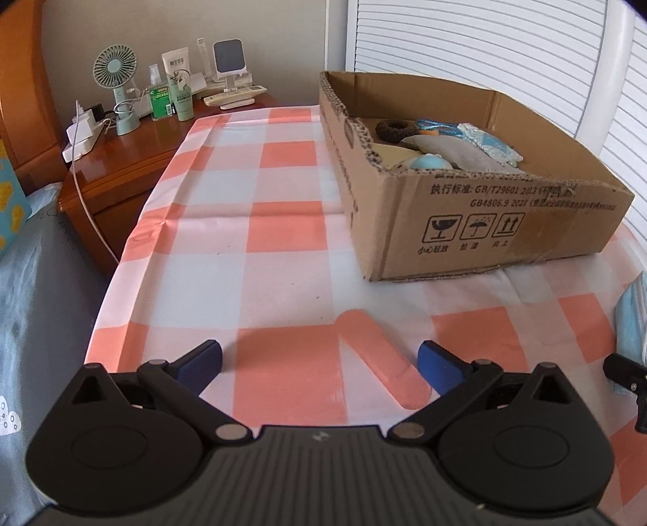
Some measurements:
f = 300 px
The picture puts the grey cloth at (449, 148) at a depth of 0.222 m.
The pink adhesive bandage at (378, 358) lies at roughly 0.150 m from the camera.
Comparing the wooden nightstand at (121, 158) with the point at (187, 154), the object at greater depth is the wooden nightstand at (121, 158).
Looking through the camera, the cardboard box at (505, 227) is about 0.154 m away.
Depth-wise, the point at (70, 274) exceeds the point at (509, 367) by 0.241 m.
Along the camera's viewing axis, the small green fan at (115, 69) is 0.410 m out.
The estimated depth of the point at (550, 103) from the camera is 0.351 m.
The z-distance from the camera to the point at (87, 149) is 0.456 m.
